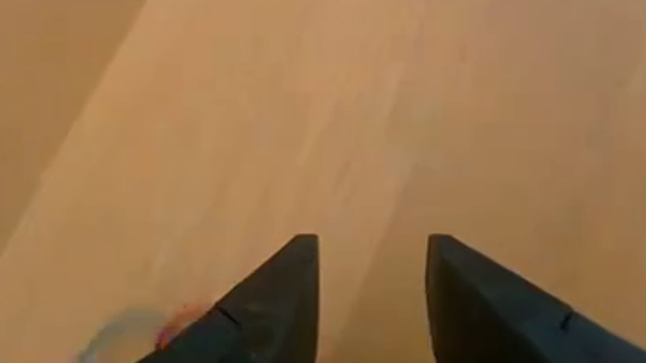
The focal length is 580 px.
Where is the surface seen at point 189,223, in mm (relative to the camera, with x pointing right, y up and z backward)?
(-36, -11, -157)

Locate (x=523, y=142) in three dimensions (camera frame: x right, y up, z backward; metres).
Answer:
(0.055, 0.011, -0.163)

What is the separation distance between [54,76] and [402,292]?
114 millimetres

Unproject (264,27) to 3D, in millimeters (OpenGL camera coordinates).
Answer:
(-17, 44, -166)

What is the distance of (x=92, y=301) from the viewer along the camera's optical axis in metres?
0.15

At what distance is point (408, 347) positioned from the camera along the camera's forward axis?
154 mm

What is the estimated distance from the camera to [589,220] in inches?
6.30

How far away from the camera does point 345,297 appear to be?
0.16m

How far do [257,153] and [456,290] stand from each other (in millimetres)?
86

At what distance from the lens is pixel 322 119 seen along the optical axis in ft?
0.54

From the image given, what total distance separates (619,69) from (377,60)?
2.77 inches

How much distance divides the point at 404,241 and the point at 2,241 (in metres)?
0.11

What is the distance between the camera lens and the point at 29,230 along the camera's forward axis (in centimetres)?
15.4

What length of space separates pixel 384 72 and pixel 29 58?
0.333 ft

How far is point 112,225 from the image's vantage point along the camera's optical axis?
15.6cm

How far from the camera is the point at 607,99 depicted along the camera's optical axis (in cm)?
16.7

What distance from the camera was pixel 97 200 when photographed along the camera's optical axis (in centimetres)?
15.7

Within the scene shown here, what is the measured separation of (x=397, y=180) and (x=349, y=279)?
3.0 centimetres
